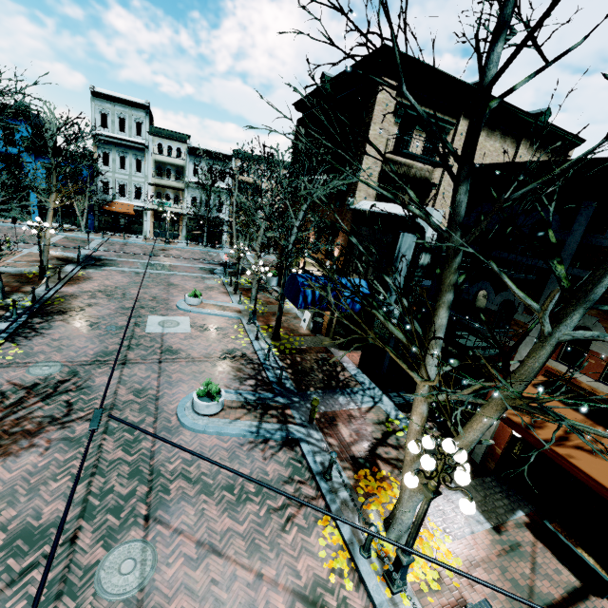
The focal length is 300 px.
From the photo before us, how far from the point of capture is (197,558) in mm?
6254

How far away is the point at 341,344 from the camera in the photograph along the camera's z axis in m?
16.7

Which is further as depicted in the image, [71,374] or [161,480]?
[71,374]

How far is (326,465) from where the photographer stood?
29.3ft

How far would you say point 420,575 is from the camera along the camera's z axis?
656 cm

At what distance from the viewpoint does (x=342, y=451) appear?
9578mm

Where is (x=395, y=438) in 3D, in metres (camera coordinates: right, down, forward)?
(3.20, 4.69, 10.62)

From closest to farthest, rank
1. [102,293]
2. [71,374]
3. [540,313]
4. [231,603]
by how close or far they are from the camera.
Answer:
[540,313] → [231,603] → [71,374] → [102,293]

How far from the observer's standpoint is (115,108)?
1260 inches

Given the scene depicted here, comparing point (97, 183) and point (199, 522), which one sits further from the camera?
point (97, 183)

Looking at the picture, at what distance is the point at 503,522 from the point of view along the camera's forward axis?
8195mm

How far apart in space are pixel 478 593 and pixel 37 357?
15.2m

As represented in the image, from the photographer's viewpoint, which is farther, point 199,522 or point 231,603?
point 199,522

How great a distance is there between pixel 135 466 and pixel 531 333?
38.0 ft

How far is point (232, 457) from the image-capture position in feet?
28.8

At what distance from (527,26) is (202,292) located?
20.3 m

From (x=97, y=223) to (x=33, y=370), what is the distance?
99.9ft

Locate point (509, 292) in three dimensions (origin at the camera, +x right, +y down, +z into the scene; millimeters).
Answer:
(6485, -374, 9586)

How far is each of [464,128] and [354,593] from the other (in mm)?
19508

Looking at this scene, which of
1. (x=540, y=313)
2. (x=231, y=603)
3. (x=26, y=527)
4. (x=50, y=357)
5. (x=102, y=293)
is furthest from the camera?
(x=102, y=293)

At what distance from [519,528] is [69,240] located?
1452 inches

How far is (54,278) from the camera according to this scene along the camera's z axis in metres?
18.8

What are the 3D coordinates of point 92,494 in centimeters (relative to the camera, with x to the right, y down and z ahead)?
(-493, 444, 709)
